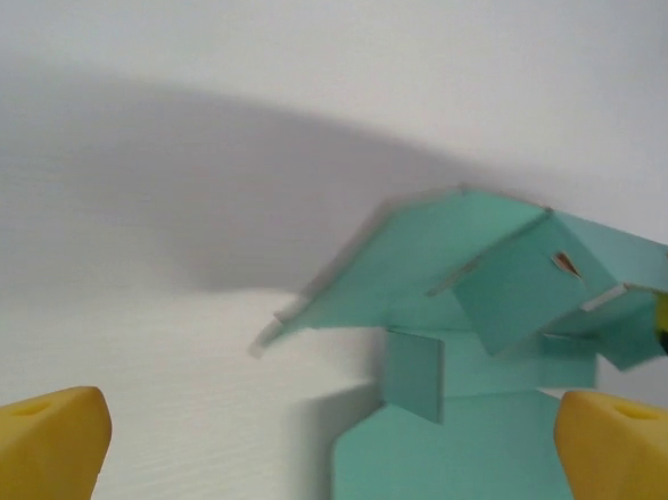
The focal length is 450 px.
Compare the depth of the point at x=252, y=299 and the point at x=256, y=13. Which is farther? The point at x=256, y=13.
Roughly how far is the point at x=256, y=13 from the point at x=571, y=47 in the actual scene? 36.1 cm.
Which lies at the greater depth: the point at x=118, y=344 or the point at x=571, y=47? The point at x=571, y=47.
distance the point at x=272, y=459 and the point at x=118, y=344 9.1 cm.
I need to know: is the point at x=428, y=276 nearer the camera than the point at x=272, y=459 is? Yes or no? Yes.
dist the point at x=43, y=185 to the point at x=252, y=299? 10.8 cm.
